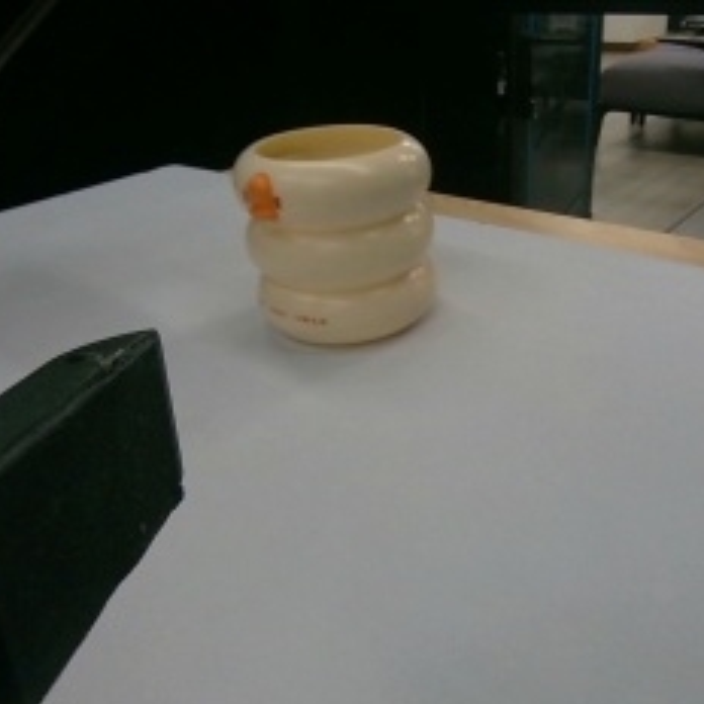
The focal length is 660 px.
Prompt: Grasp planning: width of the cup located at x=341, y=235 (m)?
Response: 0.095 meters

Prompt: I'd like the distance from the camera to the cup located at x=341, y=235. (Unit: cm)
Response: 32.7 centimeters

